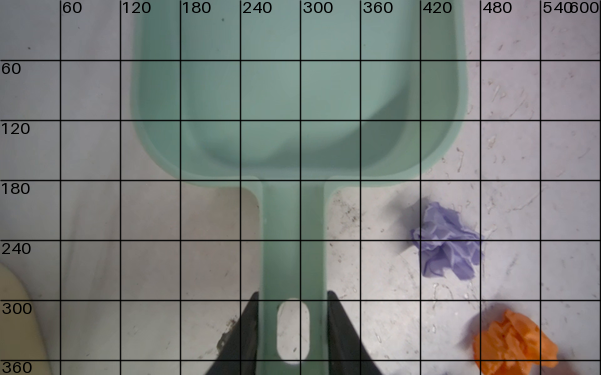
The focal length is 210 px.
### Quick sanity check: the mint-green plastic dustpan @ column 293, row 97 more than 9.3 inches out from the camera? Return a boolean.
False

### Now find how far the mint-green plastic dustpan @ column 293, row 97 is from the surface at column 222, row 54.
About 1.8 inches

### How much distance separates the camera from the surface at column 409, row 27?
About 4.5 inches

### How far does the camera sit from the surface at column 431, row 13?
About 4.4 inches

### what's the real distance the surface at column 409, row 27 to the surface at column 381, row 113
About 1.8 inches

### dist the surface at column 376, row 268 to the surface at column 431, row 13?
About 5.2 inches

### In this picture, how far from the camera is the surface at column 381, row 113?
About 4.5 inches

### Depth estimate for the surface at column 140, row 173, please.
About 4.8 inches

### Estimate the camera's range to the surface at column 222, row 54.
About 4.6 inches

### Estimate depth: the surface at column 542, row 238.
About 4.4 inches

